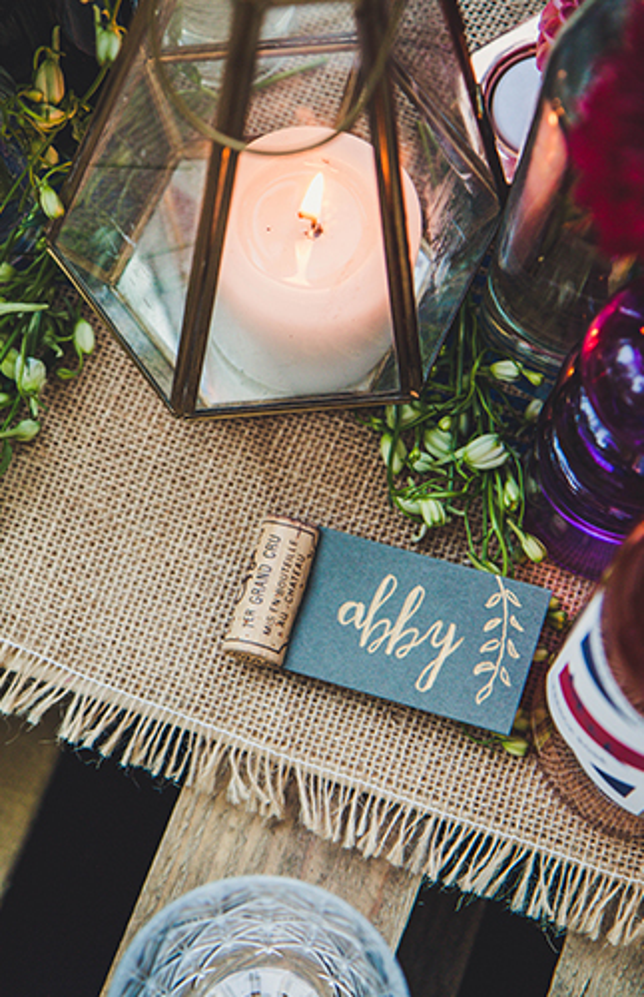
What would a ruler say the wine cork is, lengthwise, in centimetres? Number only. 4.8
For a 4 centimetres opening, is the wine cork narrow enough? yes
What distance is there between the wine cork seen at column 272, row 591 and the slate place card seen at column 417, row 631, in centimetres? Number only. 5.0
What's the distance from my viewpoint to the wine cork, in centimetres? Number only. 37.4
Depth estimate for the slate place card, please. Report lengths in centimetres. Number only. 38.0
